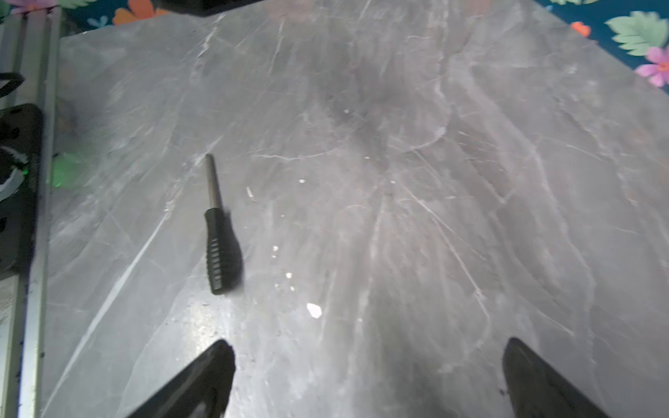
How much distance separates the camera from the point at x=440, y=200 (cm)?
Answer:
about 26 cm
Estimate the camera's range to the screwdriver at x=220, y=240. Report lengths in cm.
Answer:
about 24 cm
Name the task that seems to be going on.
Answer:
Possibly picking up the screwdriver
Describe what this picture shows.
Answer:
A screwdriver with a black handle lies on a grey marble-patterned surface, with dark gripper tips at the bottom edge, a metal rail with black parts on the left, and floral-patterned material at the top corners.
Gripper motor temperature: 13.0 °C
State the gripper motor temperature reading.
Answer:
13.0 °C
